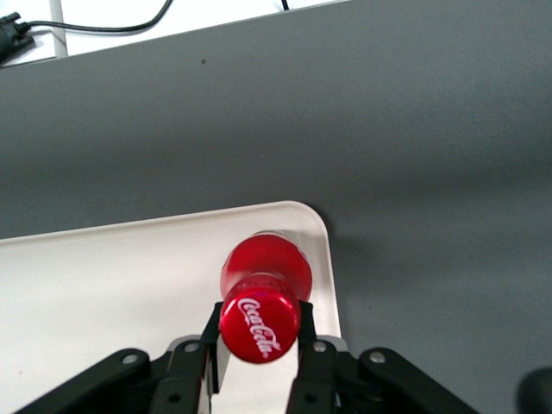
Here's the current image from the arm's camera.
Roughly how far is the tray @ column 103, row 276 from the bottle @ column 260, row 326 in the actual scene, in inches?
9.8 inches
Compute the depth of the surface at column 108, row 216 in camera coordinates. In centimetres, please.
30.6 centimetres
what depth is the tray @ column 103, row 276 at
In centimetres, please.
30.2 centimetres
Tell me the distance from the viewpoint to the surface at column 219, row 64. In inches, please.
12.1 inches
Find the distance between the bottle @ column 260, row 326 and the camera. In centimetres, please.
10.9 centimetres
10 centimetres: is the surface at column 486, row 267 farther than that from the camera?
Yes
